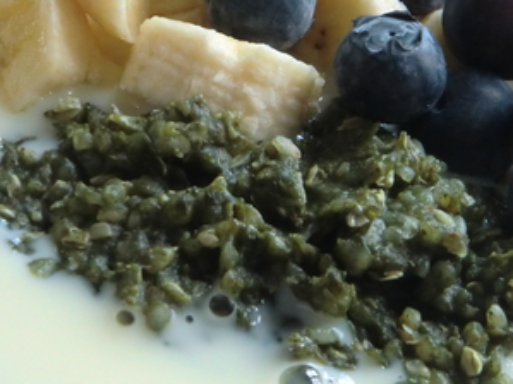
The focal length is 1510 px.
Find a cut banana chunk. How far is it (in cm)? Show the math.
Pixel: (222, 76)
Edges: (132, 52), (319, 102)
Span in the image = √((319 − 132)² + (102 − 52)²) = 194 px
Actual span ≈ 2.4 cm
Depth = focal length × actual span ÷ span in the image = 1510 × 2.4 ÷ 194 = 18.7 cm
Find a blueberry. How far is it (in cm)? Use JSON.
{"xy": [501, 21], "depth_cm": 19.6}
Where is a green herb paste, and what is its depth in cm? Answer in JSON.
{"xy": [311, 247], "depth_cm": 17.6}
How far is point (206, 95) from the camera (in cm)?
19.1
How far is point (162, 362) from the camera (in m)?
0.169
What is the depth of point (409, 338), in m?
0.173
